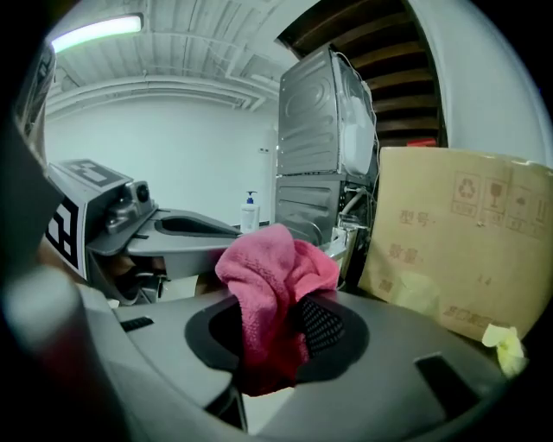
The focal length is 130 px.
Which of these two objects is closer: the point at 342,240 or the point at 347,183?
the point at 342,240

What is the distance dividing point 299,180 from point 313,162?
0.446ft

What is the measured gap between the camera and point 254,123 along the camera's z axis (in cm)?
206.2

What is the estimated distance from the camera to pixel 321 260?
0.326 ft

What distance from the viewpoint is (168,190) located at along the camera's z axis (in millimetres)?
1559

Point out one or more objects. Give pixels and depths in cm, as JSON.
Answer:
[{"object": "pink cloth", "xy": [272, 289], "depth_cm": 8.5}, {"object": "stacked washer", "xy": [325, 146], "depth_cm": 56.8}]

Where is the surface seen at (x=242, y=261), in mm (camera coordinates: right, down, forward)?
(-26, 31, 91)

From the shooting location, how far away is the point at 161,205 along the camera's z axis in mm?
1540

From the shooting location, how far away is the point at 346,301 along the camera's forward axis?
0.221ft

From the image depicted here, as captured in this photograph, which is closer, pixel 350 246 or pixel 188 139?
pixel 350 246

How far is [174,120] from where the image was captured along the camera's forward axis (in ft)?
4.435

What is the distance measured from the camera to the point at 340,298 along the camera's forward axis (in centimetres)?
7.3

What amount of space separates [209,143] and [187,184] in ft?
2.345

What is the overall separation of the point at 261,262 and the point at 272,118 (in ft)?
9.678

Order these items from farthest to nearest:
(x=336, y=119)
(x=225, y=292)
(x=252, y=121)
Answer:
(x=252, y=121) → (x=336, y=119) → (x=225, y=292)

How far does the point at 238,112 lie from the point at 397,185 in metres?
2.592

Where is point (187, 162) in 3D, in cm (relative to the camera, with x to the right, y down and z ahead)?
(-134.1, -83.2, 162.7)

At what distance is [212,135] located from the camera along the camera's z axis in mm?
1728
